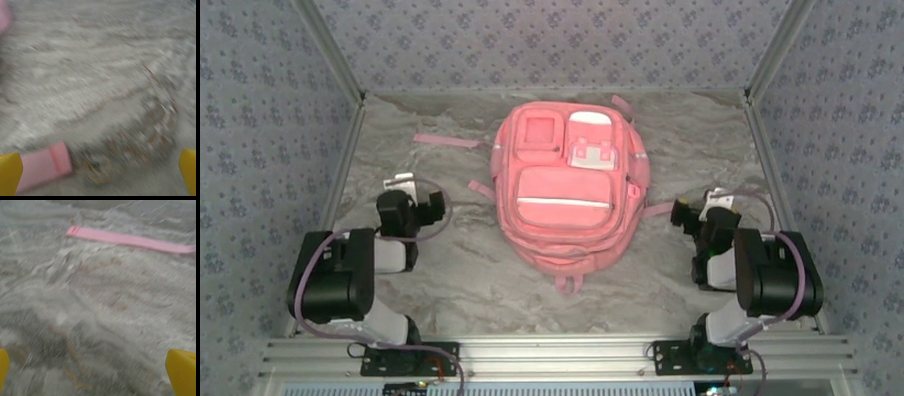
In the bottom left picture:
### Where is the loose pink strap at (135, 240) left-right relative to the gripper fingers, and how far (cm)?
That's 7.4 cm right.

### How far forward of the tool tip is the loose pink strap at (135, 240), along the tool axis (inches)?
7.4 in or so.

